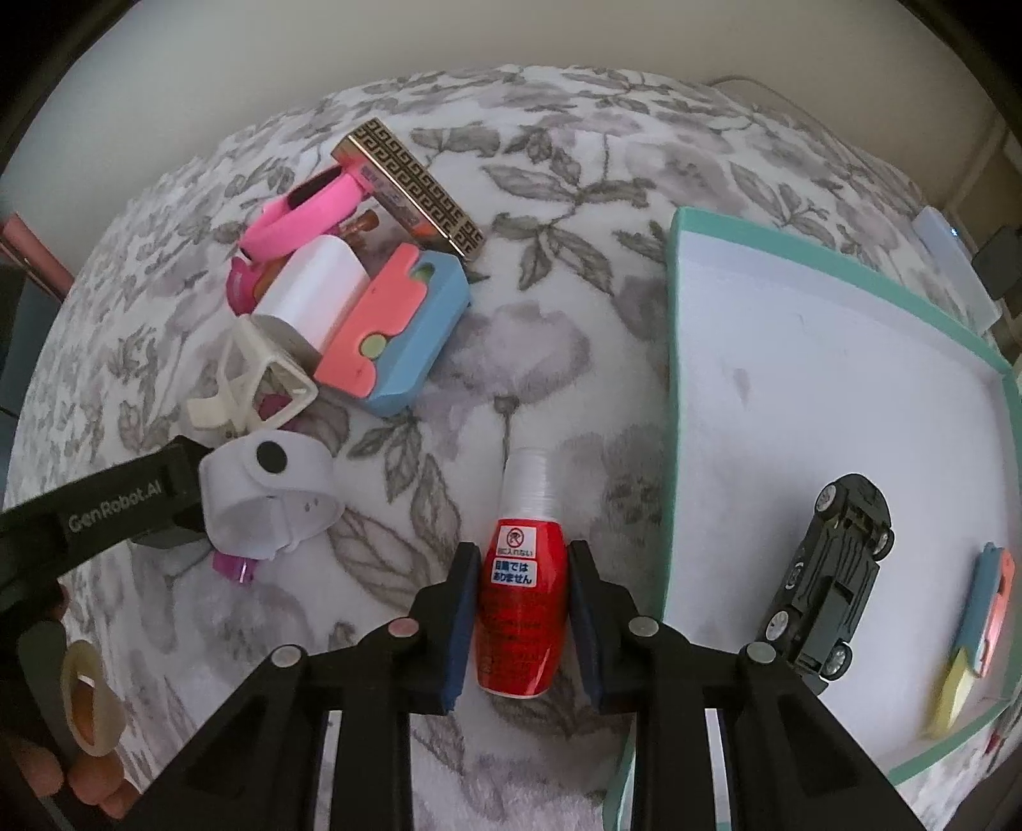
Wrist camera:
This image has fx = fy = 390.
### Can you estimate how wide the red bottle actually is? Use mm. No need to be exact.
24 mm

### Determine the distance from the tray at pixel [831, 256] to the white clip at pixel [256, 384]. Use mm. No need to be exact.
244 mm

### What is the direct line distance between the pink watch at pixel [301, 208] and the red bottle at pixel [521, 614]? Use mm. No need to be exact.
164 mm

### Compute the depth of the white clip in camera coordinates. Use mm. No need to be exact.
117 mm

